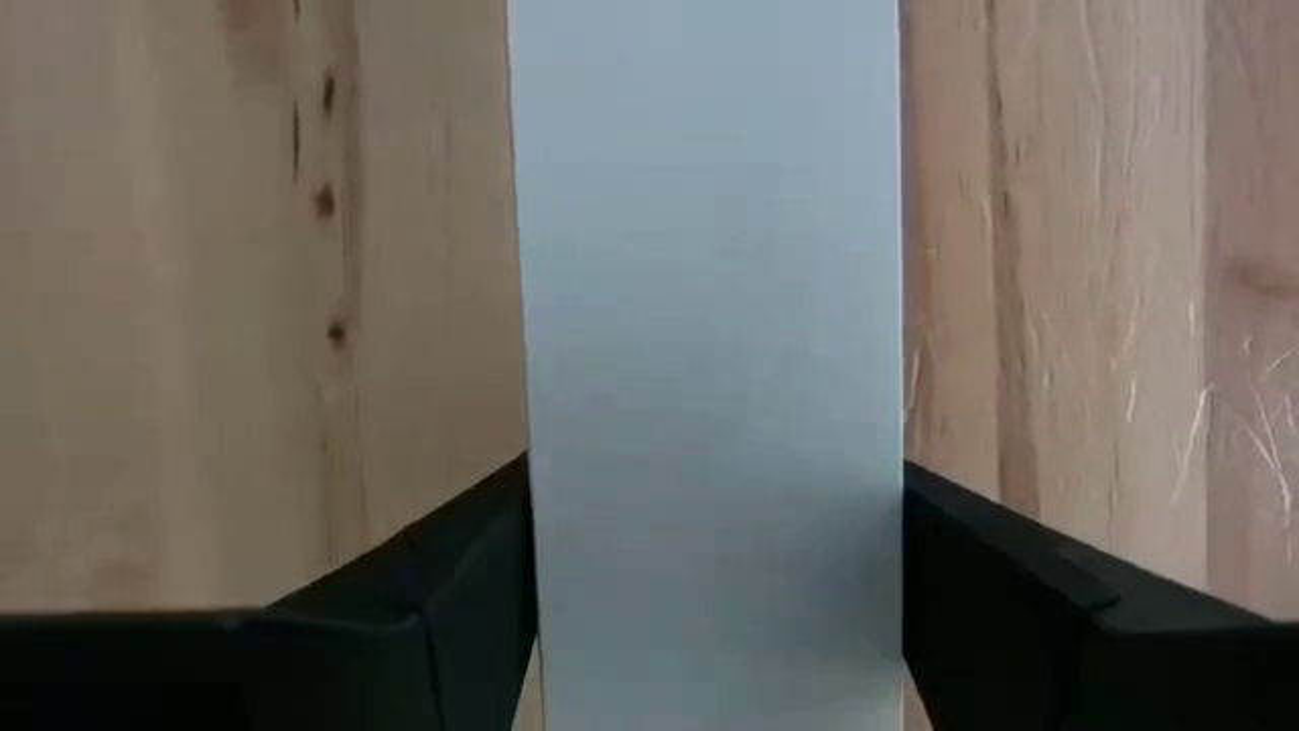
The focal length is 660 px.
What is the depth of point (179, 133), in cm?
13.2
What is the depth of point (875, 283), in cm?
8.0
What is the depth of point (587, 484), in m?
0.083
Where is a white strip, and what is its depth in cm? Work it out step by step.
Position in the image: (705, 108)
Opposite edges: (528, 367), (899, 363)
Span in pixels = sqrt((899 - 528)^2 + (367 - 363)^2) = 371 px
True span ≈ 4.6 cm
Depth = focal length * true span / span in pixels = 660 * 4.6 / 371 = 8.2 cm
